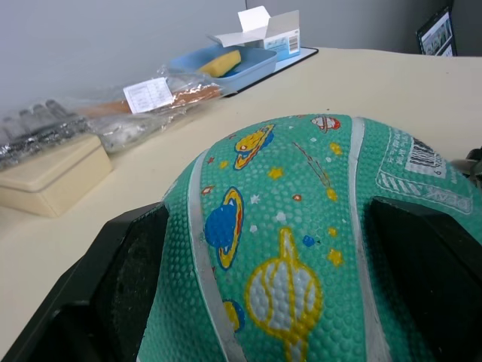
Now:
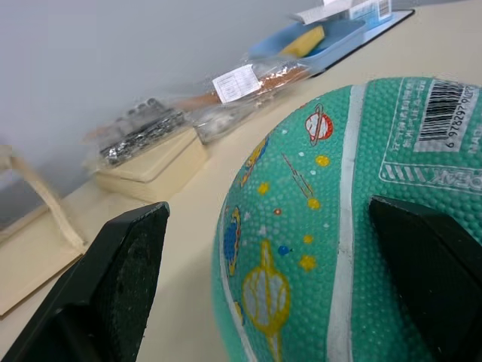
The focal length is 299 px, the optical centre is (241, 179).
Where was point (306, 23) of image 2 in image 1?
[224, 45]
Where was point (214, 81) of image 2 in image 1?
[125, 89]
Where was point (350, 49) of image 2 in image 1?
[262, 75]
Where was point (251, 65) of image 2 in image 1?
[165, 79]
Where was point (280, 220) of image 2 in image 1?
moved
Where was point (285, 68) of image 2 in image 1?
[200, 85]
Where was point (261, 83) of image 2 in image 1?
[175, 97]
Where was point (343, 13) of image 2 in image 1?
[259, 42]
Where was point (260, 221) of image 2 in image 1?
moved
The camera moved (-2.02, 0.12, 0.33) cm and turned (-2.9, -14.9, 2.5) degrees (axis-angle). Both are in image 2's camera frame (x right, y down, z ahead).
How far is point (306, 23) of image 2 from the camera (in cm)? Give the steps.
In image 1: (224, 45)
Lens distortion: small
With the camera's turn undone = (224, 45) rotated by (2.9, 14.9, -2.5) degrees = (297, 23)
Parallax in x = 297 - 306 = -9 px, too small to triangulate
Depth by eye ≈ 57.7 cm
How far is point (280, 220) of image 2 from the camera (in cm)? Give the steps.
In image 1: it moved, so can't triangulate
Depth by eye ≈ 9.8 cm
